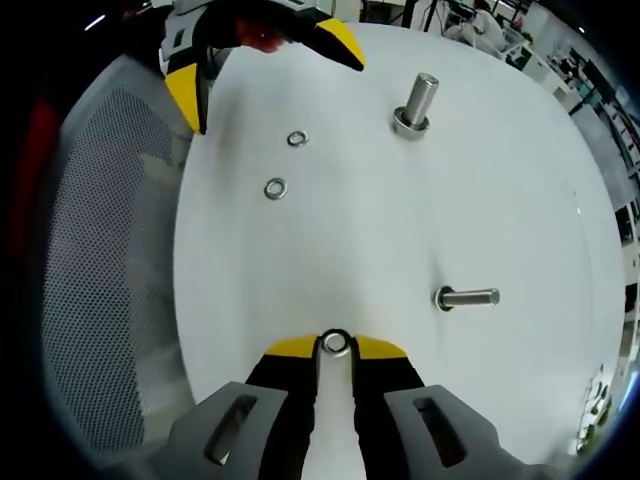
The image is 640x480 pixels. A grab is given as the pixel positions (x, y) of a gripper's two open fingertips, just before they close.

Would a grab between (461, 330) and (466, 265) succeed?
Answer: Yes

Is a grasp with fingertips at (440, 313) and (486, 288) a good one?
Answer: Yes

